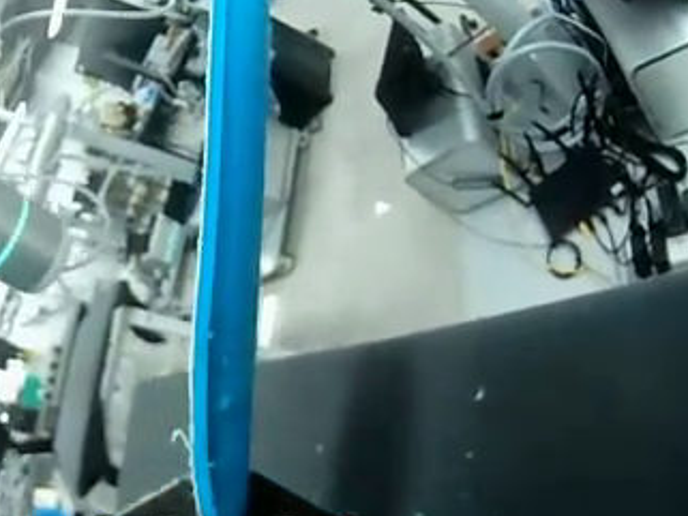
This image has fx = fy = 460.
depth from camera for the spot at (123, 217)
3580 mm
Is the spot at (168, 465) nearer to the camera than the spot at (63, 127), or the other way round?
The spot at (168, 465)
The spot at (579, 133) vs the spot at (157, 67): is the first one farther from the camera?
No
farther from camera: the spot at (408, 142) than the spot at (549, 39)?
Yes
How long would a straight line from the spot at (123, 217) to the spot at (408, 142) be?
3268 mm
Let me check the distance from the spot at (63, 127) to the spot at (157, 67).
613 mm
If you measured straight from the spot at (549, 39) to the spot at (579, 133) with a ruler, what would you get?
209 mm
